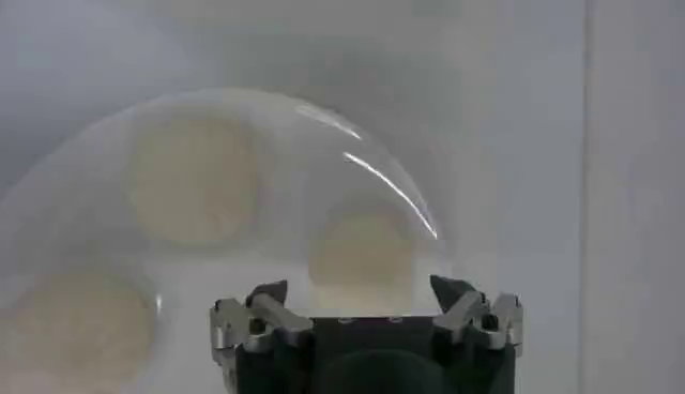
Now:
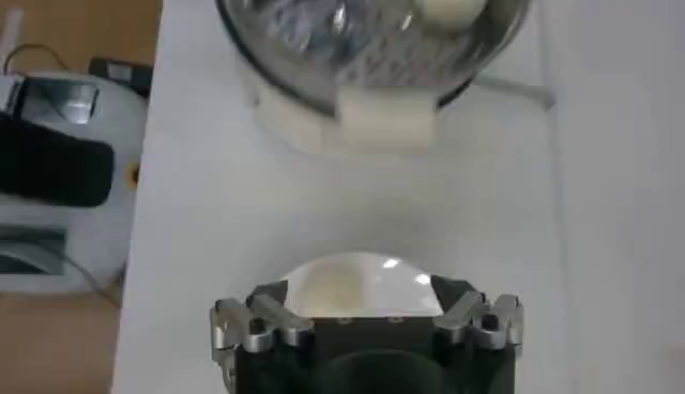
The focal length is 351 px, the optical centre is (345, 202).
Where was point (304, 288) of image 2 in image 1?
[141, 150]
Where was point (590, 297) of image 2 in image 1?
[625, 183]
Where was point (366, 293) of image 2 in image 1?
[267, 166]
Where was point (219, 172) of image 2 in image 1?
out of view
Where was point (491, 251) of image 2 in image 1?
[484, 111]
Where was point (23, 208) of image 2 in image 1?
out of view
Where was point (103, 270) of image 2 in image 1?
out of view
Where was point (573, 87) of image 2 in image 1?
out of view
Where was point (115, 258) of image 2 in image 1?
out of view
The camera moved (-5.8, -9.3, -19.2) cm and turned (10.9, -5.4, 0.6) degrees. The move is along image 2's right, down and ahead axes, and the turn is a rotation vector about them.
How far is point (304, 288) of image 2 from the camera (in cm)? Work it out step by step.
Same point in image 1: (141, 150)
Lens distortion: small
Corrected for the turn = (141, 150) rotated by (-10.9, 5.4, -0.6) degrees = (185, 220)
Shift in x = 185 − 304 = -119 px
Pixels from centre = 185 − 345 = -160 px
Depth = (focal length × move right − pixels from centre × move ahead) ÷ shift = (351 × (-5.8) − (-160) × (-19.2)) ÷ (-119) = (-2035.8 − 3072) ÷ (-119) = -5107.8 ÷ (-119) = 42.9 cm
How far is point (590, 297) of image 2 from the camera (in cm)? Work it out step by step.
Same point in image 1: (625, 183)
Lens distortion: small
Corrected for the turn = (625, 183) rotated by (-10.9, 5.4, -0.6) degrees = (686, 248)
Shift in x = 686 − 590 = 96 px
Pixels from centre = 686 − 345 = 341 px
Depth = (focal length × move right − pixels from centre × move ahead) ÷ shift = (351 × (-5.8) − 341 × (-19.2)) ÷ 96 = (-2035.8 − (-6547.2)) ÷ 96 = 4511.4 ÷ 96 = 47.0 cm
